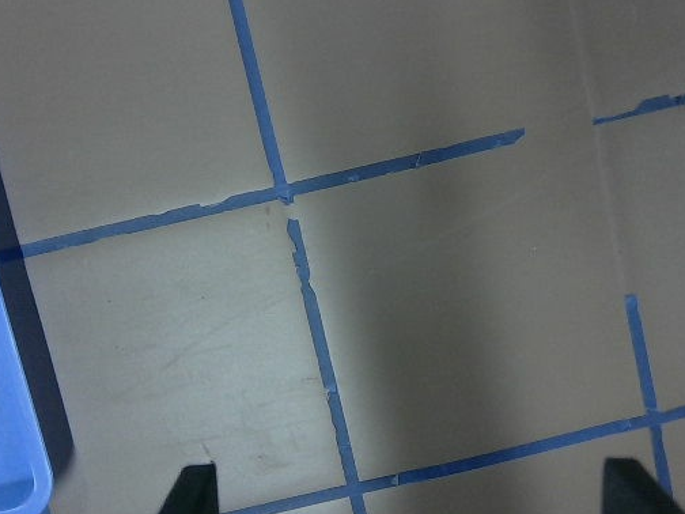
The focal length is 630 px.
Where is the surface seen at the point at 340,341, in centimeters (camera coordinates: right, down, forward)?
(-0.1, 6.5, 48.4)

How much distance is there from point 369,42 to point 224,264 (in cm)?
19.6

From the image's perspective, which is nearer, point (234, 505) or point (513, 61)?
point (513, 61)

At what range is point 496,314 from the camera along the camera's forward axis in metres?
0.481

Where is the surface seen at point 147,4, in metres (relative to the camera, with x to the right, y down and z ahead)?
(-0.141, -0.183, 0.457)

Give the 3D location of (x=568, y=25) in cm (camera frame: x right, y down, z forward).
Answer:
(16.6, -17.0, 45.7)

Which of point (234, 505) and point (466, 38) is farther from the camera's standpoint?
point (234, 505)

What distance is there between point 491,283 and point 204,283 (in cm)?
21.8

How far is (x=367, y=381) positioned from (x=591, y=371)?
0.174 meters

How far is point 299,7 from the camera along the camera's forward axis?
0.457 meters

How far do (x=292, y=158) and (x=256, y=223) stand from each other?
56mm

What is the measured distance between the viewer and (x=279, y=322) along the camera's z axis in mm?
483

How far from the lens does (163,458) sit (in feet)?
1.622

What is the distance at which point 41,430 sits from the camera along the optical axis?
19.37 inches

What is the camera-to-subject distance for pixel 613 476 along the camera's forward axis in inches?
5.41

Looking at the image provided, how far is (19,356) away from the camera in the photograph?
1.513 feet

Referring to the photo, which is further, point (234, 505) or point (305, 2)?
point (234, 505)

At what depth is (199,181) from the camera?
471 millimetres

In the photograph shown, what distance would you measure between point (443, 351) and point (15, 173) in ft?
1.139

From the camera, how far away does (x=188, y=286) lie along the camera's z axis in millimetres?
480

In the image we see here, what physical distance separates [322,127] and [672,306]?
30.0cm
